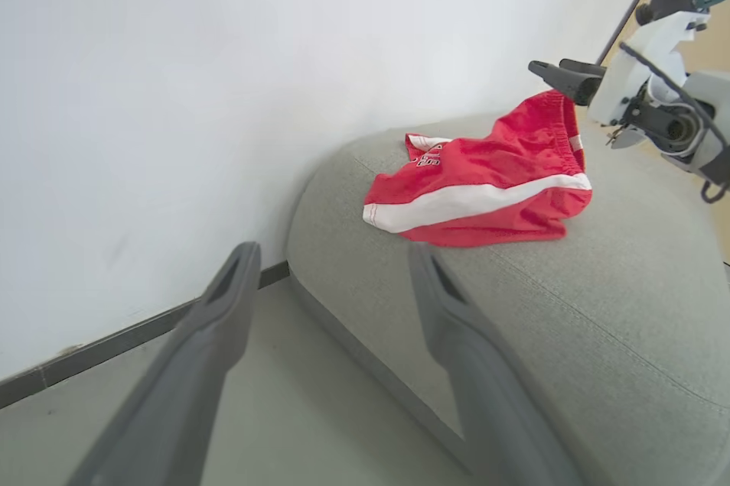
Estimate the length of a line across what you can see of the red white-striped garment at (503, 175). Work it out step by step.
Real size ≈ 27.0 cm
Edge pixels: (364, 205), (583, 158)
Apparent size = √((583 - 364)² + (205 - 158)²) = 224 px
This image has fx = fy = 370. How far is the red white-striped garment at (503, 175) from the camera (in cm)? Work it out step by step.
Distance = focal length · real size / apparent size = 370 · 27.0 / 224 = 44.6 cm
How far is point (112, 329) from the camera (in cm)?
51.1
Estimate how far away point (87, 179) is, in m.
0.36
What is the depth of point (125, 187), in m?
0.40
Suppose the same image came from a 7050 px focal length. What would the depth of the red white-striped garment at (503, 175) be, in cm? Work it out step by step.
Distance = focal length · real size / apparent size = 7050 · 27.0 / 224 = 849.8 cm
